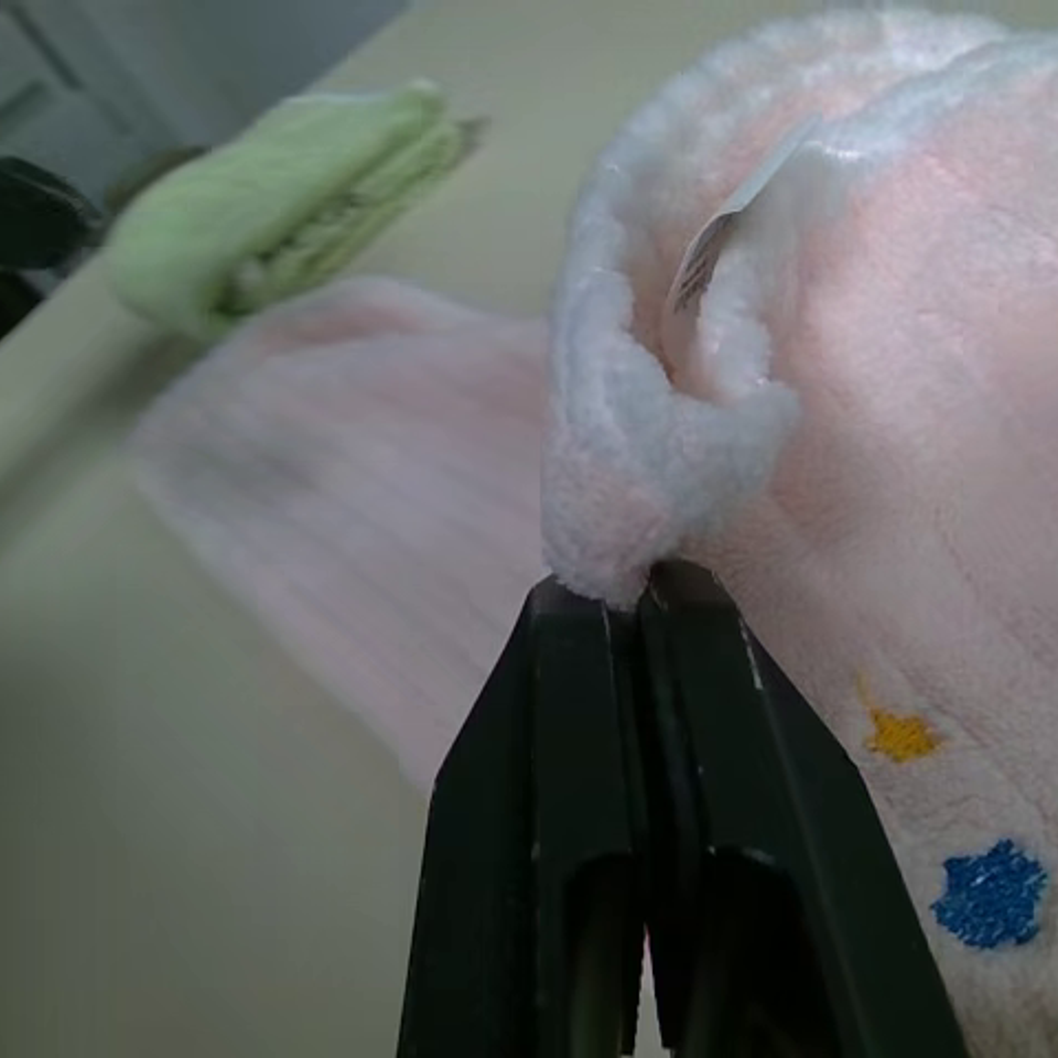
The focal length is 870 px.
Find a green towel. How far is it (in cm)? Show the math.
Pixel: (243, 230)
Edge pixels: (127, 304), (441, 103)
Span in pixels = √((441 − 127)² + (304 − 103)²) = 373 px
True span ≈ 17.7 cm
Distance = focal length × true span / span in pixels = 870 × 17.7 / 373 = 41.3 cm
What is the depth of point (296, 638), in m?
0.239
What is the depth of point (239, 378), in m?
0.349
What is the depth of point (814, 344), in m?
0.121
